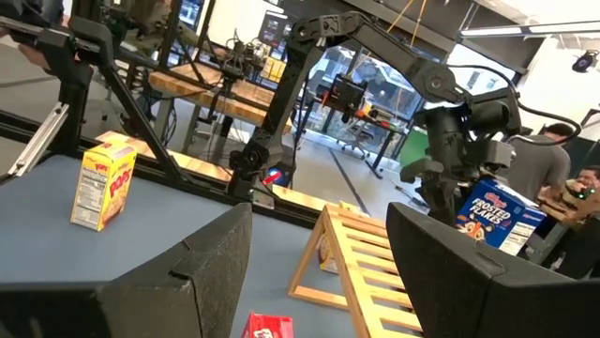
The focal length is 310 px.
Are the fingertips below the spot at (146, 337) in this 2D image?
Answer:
No.
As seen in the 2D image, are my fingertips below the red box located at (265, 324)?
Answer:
No.
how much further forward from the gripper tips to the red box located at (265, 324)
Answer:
0.115 m.
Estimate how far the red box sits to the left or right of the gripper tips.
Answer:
Left: 0.040 m.
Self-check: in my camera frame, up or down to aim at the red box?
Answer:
Down.
